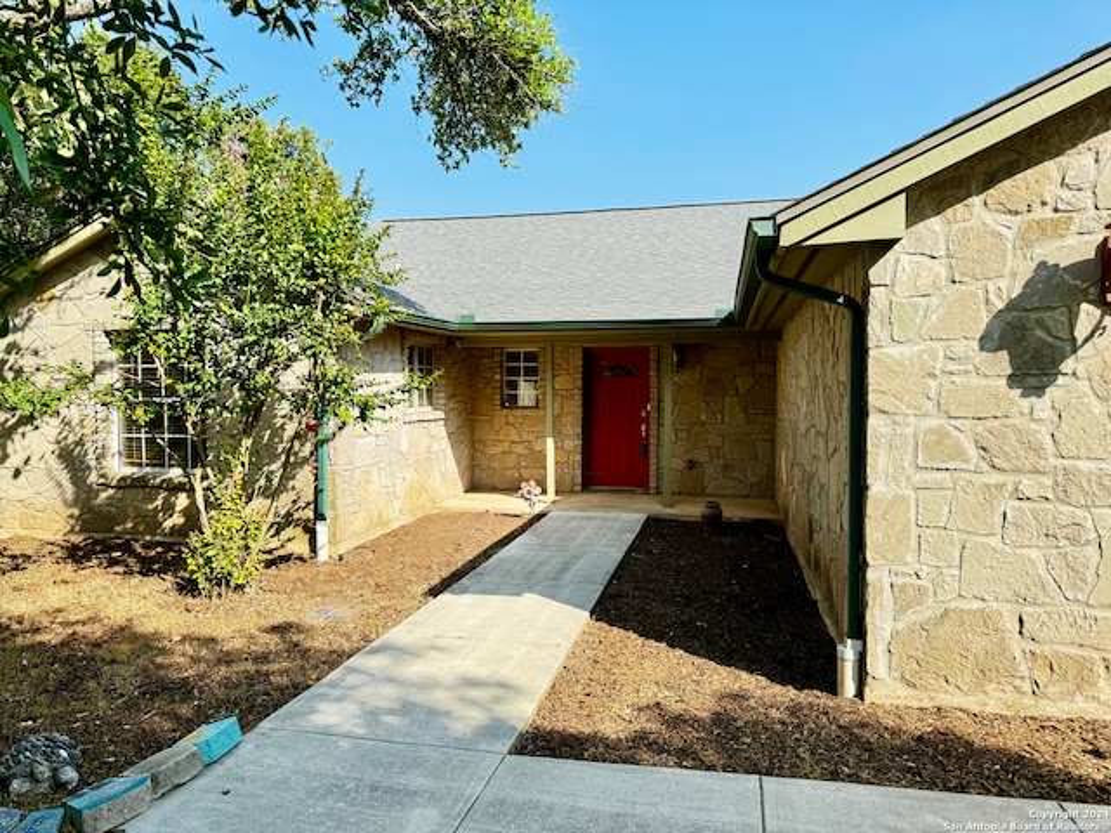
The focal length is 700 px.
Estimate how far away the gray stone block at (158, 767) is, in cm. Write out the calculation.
Endpoints: (125, 775), (185, 742)
True size: about 30.2 cm
Size in pixels = sqrt((185 - 125)^2 + (775 - 742)^2) = 68 px
Distance from the camera = focal length * true size / size in pixels = 700 * 30.2 / 68 = 310.9 cm
